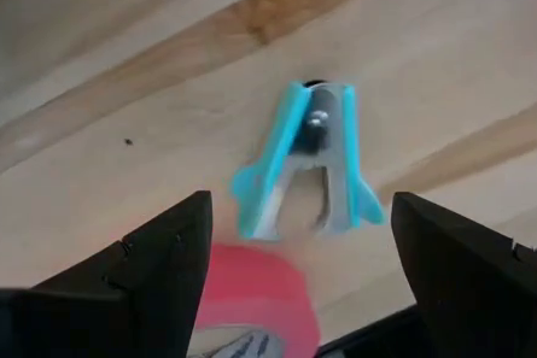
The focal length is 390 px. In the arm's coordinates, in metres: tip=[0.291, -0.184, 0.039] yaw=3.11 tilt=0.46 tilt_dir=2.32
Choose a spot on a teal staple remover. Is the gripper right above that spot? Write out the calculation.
Teal staple remover: at (313, 139)
Where the gripper would land: (255, 129)
Error right in the picture ~ 0.017 m
Error up in the picture ~ 0.000 m
Picture right, in the arm's axes = (cos(yaw), sin(yaw)) = (cos(3.11), sin(3.11)) = (-1.000, 0.032)
Picture up, in the arm's axes = (-sin(yaw), cos(yaw)) = (-0.032, -1.000)
Move = error right * picture right + error up * picture up = 0.017 * (-1.000, 0.032) + 0.000 * (-0.032, -1.000) = (-0.017, 0.001) m
Goal = tip + move = (0.291, -0.184) + (-0.017, 0.001) = (0.274, -0.183) m
Length of the move = sqrt((-0.017)**2 + 0.001**2) = 0.017 m
Lined up (within 0.02 m)? 0.017 < 0.02, so yes
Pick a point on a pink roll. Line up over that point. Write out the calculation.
Pink roll: at (256, 295)
Where the gripper would land: (255, 129)
Error right in the picture ~ -0.010 m
Error up in the picture ~ -0.063 m
Picture right, in the arm's axes = (cos(yaw), sin(yaw)) = (cos(3.11), sin(3.11)) = (-1.000, 0.032)
Picture up, in the arm's axes = (-sin(yaw), cos(yaw)) = (-0.032, -1.000)
Move = error right * picture right + error up * picture up = -0.010 * (-1.000, 0.032) + (-0.063) * (-0.032, -1.000) = (0.012, 0.063) m
Goal = tip + move = (0.291, -0.184) + (0.012, 0.063) = (0.303, -0.121) m
Length of the move = sqrt(0.012**2 + 0.063**2) = 0.064 m
Lined up before the move (within 0.02 m)? 0.064 >= 0.02, so no
